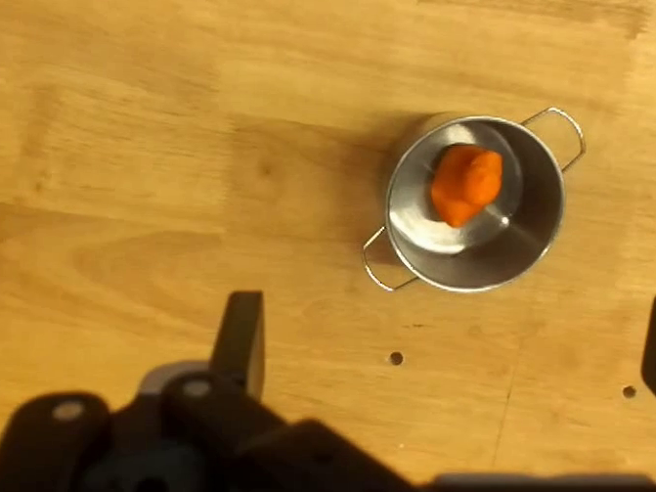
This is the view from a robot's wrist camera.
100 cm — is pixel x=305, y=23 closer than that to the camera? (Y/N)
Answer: Y
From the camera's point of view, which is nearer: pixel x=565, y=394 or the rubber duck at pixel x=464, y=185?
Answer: the rubber duck at pixel x=464, y=185
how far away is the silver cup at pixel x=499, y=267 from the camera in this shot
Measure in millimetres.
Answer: 429 mm
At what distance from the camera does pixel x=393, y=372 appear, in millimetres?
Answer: 478 mm
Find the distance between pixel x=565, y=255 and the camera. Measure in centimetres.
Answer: 45.7 cm
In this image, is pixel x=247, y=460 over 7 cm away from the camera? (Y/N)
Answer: Y
